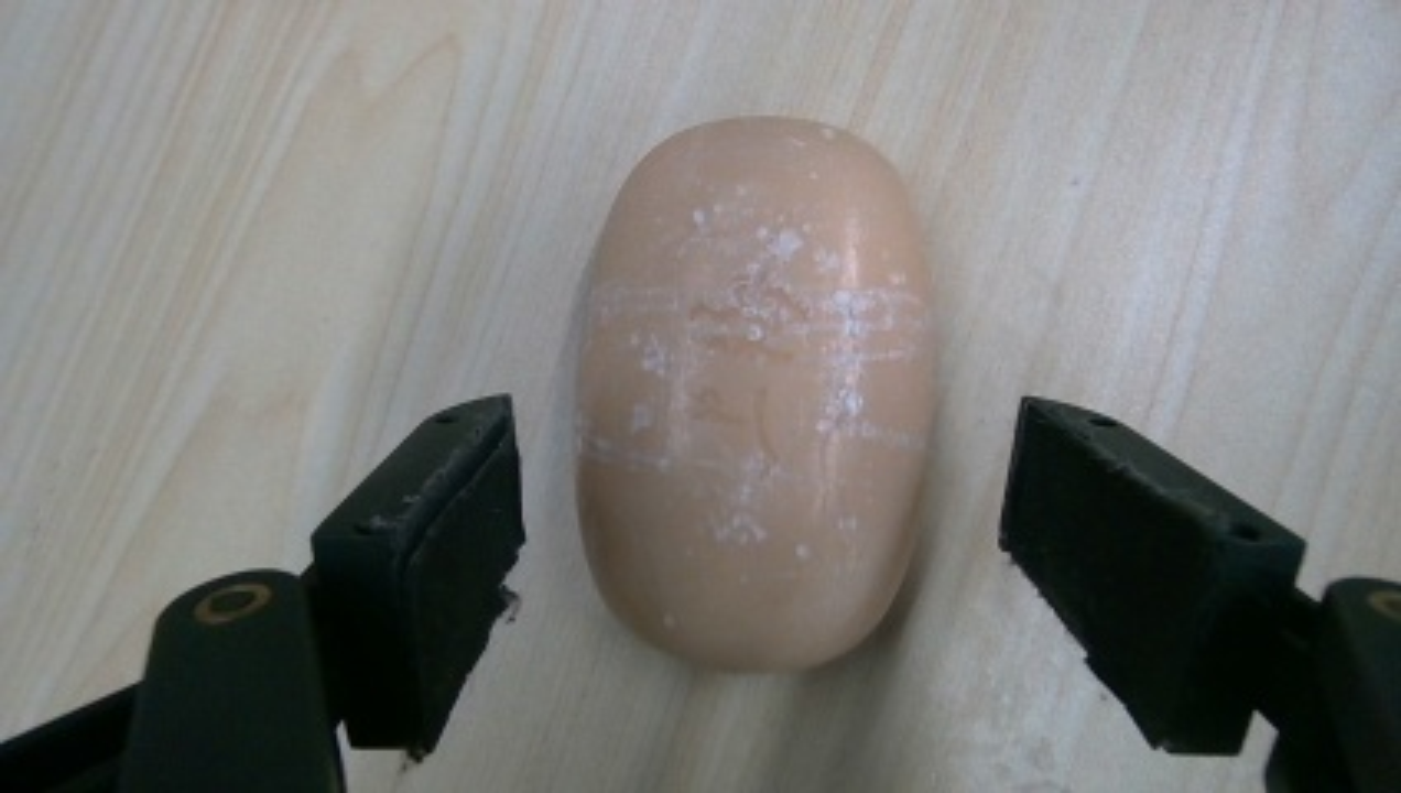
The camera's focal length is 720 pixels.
- the peach-coloured oval soap bar at [751, 388] measured length: 9.1 cm
- required jaw opening for the peach-coloured oval soap bar at [751, 388]: 5.7 cm
- the peach-coloured oval soap bar at [751, 388] camera range: 10.9 cm
